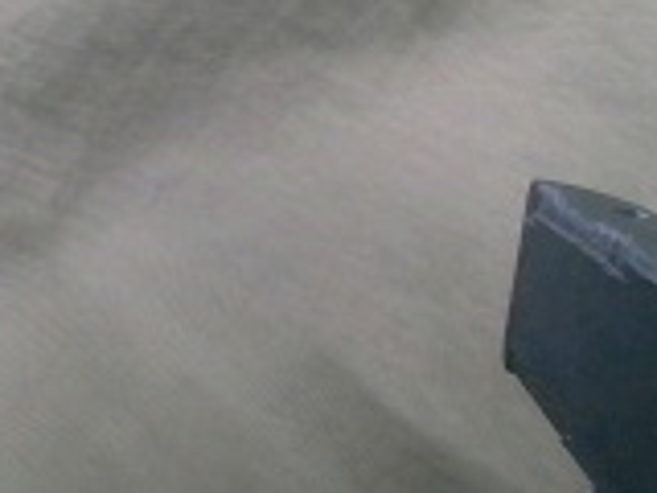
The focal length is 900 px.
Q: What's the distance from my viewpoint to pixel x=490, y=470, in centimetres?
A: 13.0 cm
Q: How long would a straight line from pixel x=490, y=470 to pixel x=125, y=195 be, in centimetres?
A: 7.4 cm
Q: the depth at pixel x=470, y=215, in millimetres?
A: 154 mm
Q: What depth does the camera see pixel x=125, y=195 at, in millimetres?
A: 155 mm
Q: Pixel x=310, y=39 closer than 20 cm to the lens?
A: yes
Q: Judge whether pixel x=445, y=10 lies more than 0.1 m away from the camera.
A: yes
